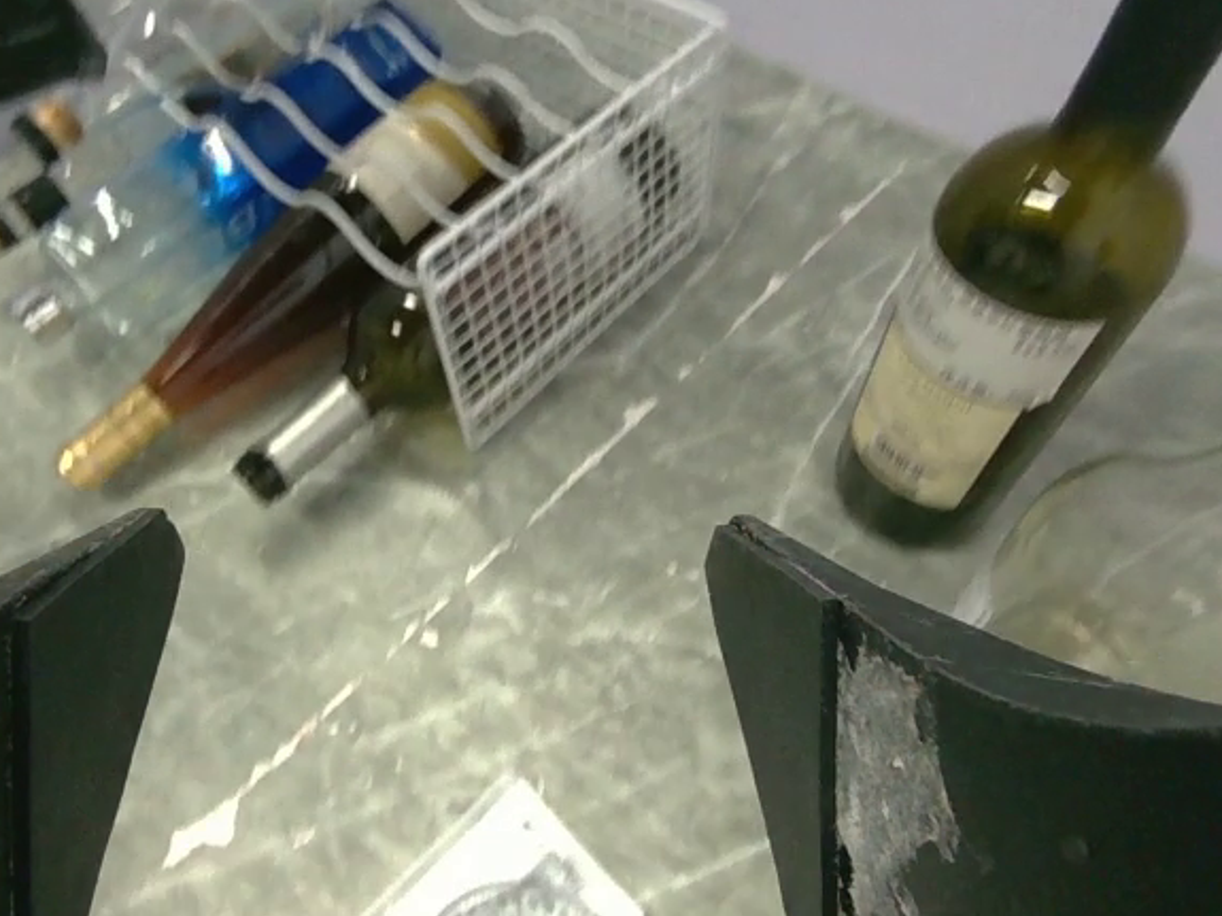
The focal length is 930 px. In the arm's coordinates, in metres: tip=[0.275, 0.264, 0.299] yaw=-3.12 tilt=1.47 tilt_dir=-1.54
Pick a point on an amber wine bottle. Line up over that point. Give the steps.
Amber wine bottle: at (1033, 285)
Spot straight below the gripper: (541, 852)
Error right in the picture ~ 0.172 m
Error up in the picture ~ 0.130 m
Picture right, in the arm's axes = (cos(yaw), sin(yaw)) = (cos(-3.12), sin(-3.12)) = (-1.000, -0.022)
Picture up, in the arm's axes = (-sin(yaw), cos(yaw)) = (0.022, -1.000)
Move = error right * picture right + error up * picture up = 0.172 * (-1.000, -0.022) + 0.130 * (0.022, -1.000) = (-0.169, -0.134) m
Target = tip + move = (0.275, 0.264) + (-0.169, -0.134) = (0.106, 0.130) m
Distance to move = sqrt((-0.169)**2 + (-0.134)**2) = 0.216 m
Lined up to begin with (within 0.02 m)? 0.216 >= 0.02, so no
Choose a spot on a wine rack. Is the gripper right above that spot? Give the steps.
Wine rack: at (596, 45)
Spot straight below the gripper: (541, 852)
Error right in the picture ~ 0.051 m
Error up in the picture ~ 0.390 m
Picture right, in the arm's axes = (cos(yaw), sin(yaw)) = (cos(-3.12), sin(-3.12)) = (-1.000, -0.022)
Picture up, in the arm's axes = (-sin(yaw), cos(yaw)) = (0.022, -1.000)
Move = error right * picture right + error up * picture up = 0.051 * (-1.000, -0.022) + 0.390 * (0.022, -1.000) = (-0.042, -0.391) m
Target = tip + move = (0.275, 0.264) + (-0.042, -0.391) = (0.233, -0.127) m
Distance to move = sqrt((-0.042)**2 + (-0.391)**2) = 0.393 m
Lined up (within 0.02 m)? 0.393 >= 0.02, so no
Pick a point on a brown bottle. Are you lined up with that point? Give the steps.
Brown bottle: at (300, 279)
Spot straight below the gripper: (541, 852)
Error right in the picture ~ -0.119 m
Error up in the picture ~ 0.285 m
Picture right, in the arm's axes = (cos(yaw), sin(yaw)) = (cos(-3.12), sin(-3.12)) = (-1.000, -0.022)
Picture up, in the arm's axes = (-sin(yaw), cos(yaw)) = (0.022, -1.000)
Move = error right * picture right + error up * picture up = -0.119 * (-1.000, -0.022) + 0.285 * (0.022, -1.000) = (0.125, -0.282) m
Target = tip + move = (0.275, 0.264) + (0.125, -0.282) = (0.400, -0.018) m
Distance to move = sqrt(0.125**2 + (-0.282)**2) = 0.308 m
Lined up (within 0.02 m)? 0.308 >= 0.02, so no
